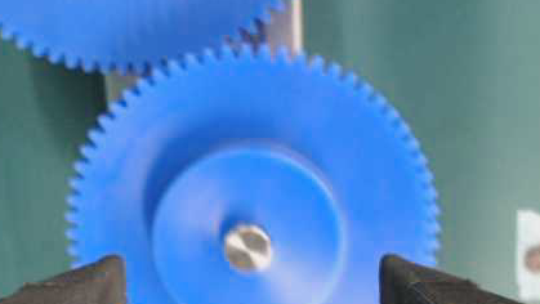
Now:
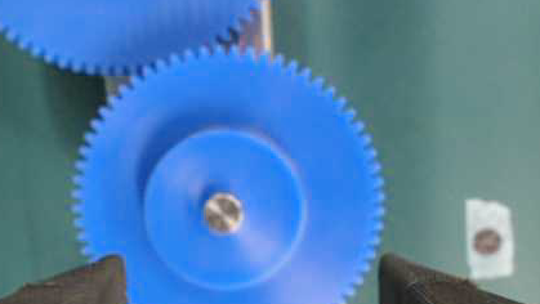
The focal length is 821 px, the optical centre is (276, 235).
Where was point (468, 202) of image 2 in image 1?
[519, 215]
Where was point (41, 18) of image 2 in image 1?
[28, 5]
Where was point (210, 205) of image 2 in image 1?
[232, 239]
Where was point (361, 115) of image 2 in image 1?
[404, 115]
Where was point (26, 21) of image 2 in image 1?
[9, 8]
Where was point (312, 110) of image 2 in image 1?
[356, 124]
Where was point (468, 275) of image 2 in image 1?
[517, 296]
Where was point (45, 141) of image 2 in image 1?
[34, 140]
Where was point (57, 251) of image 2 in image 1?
[49, 266]
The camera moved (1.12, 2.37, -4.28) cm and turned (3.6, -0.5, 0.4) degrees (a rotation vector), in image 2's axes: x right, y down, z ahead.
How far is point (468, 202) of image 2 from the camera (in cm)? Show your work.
In image 1: (519, 215)
Lens distortion: small
Corrected for the turn = (519, 215) rotated by (-3.6, 0.5, -0.4) degrees = (527, 265)
Parallax in y = 265 - 202 = 63 px
Pixels from centre = 265 - 235 = 30 px
Depth = (focal length × move down - pixels from centre × move ahead) / parallax = (821 × 2.37 - 30 × (-4.28)) / 63 = (1945.77 - (-128.4)) / 63 = 2074.17 / 63 = 32.9 cm
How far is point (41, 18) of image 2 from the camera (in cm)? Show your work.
In image 1: (28, 5)
Lens distortion: small
Corrected for the turn = (28, 5) rotated by (-3.6, 0.5, -0.4) degrees = (38, 62)
Parallax in y = 62 - 18 = 44 px
Pixels from centre = 62 - 235 = -173 px
Depth = (focal length × move down - pixels from centre × move ahead) / parallax = (821 × 2.37 - (-173) × (-4.28)) / 44 = (1945.77 - 740.44) / 44 = 1205.33 / 44 = 27.4 cm
